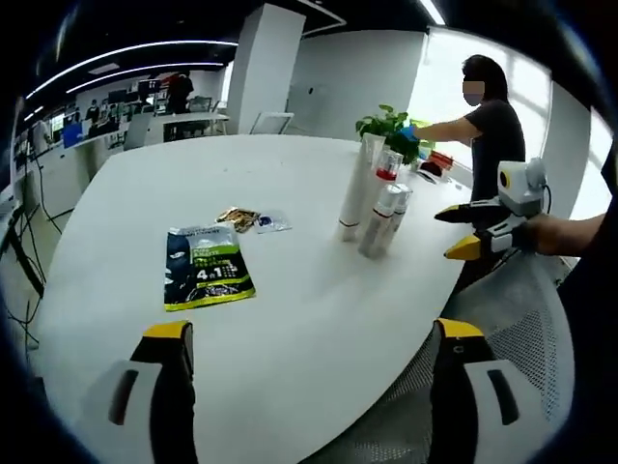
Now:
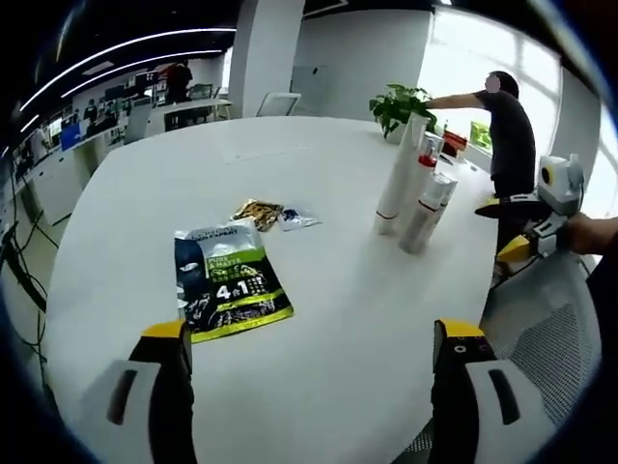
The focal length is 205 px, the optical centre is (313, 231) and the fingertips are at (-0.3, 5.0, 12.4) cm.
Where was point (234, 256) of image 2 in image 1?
[214, 249]
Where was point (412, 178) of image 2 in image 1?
[370, 189]
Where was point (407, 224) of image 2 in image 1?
[365, 231]
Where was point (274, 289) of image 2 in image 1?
[243, 275]
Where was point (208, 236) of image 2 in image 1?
[195, 233]
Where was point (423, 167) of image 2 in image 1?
[381, 180]
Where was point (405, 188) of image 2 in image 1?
[363, 199]
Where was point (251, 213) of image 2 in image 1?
[232, 217]
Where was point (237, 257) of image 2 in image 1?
[216, 250]
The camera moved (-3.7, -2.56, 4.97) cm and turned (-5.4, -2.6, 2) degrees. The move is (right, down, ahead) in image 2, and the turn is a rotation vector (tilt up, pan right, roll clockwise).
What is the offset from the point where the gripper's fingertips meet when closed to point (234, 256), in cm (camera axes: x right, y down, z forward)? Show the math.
Same point in image 1: (214, 249)
Lens distortion: small
With the camera's turn undone = (214, 249) rotated by (5.4, 2.6, -2) degrees = (226, 233)
Disparity in y = 233 - 256 = -23 px
Pixels from centre = 233 - 231 = 2 px
Depth = (focal length * move down - pixels from centre * move ahead) / disparity = (205 * (-2.56) - 2 * 4.97) / (-23) = (-524.8 - 9.94) / (-23) = -534.74 / (-23) = 23.2 cm
Right of the camera ≈ -9.5 cm
Down from the camera ≈ 3.0 cm
From the fingertips = (right, down, depth) - fingertips = (-9.5, 3.0, 23.2) - (-0.3, 5.0, 12.4) = (-9.2, -2.0, 10.8) cm
Would the fingertips close on that exact spot? no
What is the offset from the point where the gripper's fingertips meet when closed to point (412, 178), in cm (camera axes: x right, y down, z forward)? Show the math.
Same point in image 1: (370, 189)
Lens distortion: too large to triangulate
Estimated depth ≈ 26.7 cm
Right of the camera ≈ 14.5 cm
Down from the camera ≈ -7.8 cm
From the fingertips = (right, down, depth) - fingertips = (14.5, -7.8, 26.7) - (-0.3, 5.0, 12.4) = (14.8, -12.8, 14.3) cm
Would the fingertips close on that exact spot? no
